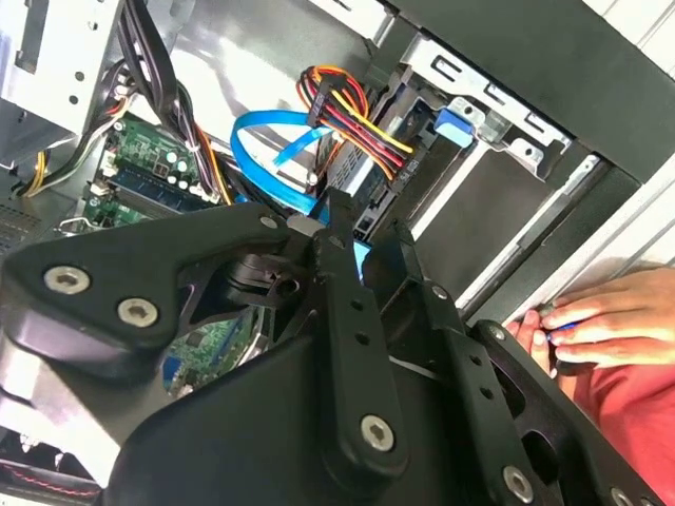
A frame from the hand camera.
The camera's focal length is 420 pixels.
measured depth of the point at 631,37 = 12.4 in
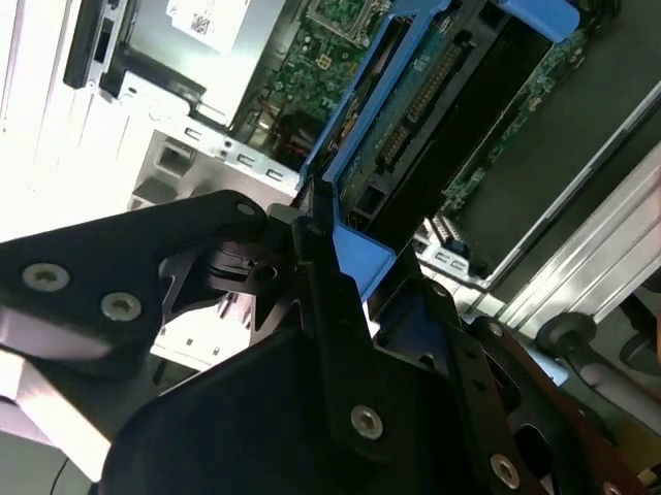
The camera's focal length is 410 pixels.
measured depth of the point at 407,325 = 4.7 in
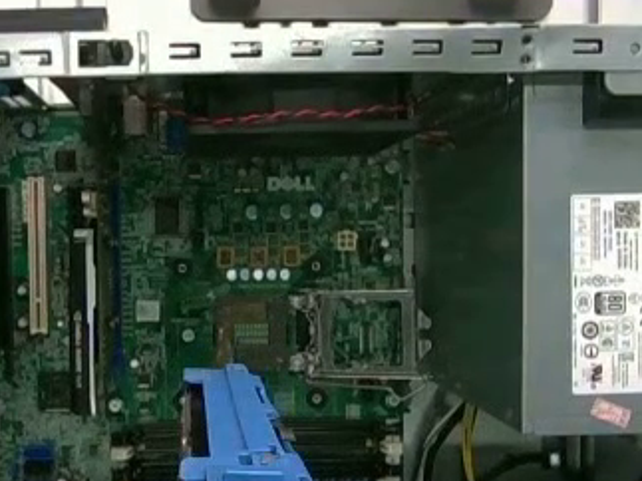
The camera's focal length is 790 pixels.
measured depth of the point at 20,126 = 16.5 in
